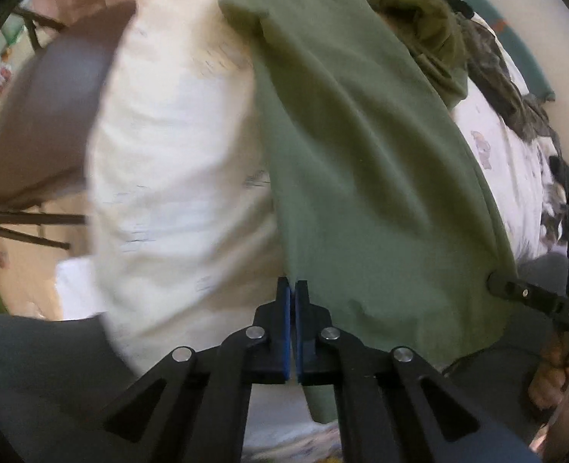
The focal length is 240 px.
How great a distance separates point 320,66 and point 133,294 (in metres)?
0.217

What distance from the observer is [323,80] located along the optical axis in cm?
14.3

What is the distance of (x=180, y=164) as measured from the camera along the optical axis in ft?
0.490

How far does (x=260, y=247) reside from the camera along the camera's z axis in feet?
0.519

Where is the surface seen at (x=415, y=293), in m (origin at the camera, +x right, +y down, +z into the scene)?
(0.095, 0.045, 0.148)

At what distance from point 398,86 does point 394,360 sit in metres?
0.204

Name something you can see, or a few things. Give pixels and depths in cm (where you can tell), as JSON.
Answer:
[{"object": "cream bedcover", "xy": [167, 153], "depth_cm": 14.7}, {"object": "green pants", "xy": [366, 173], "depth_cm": 14.8}, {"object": "crumpled olive garment", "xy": [423, 31]}, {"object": "dark chair", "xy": [41, 116]}]

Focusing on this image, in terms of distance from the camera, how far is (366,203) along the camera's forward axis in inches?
5.90

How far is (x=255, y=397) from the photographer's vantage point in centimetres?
14.4

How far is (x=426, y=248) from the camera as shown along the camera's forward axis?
15.3cm

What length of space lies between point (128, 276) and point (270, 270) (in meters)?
0.104

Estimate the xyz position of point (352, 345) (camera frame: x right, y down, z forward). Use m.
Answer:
(0.024, 0.040, 0.073)

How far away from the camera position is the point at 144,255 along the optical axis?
0.457 ft

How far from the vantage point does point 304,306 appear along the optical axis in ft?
0.328

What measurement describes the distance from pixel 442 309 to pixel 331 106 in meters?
0.177
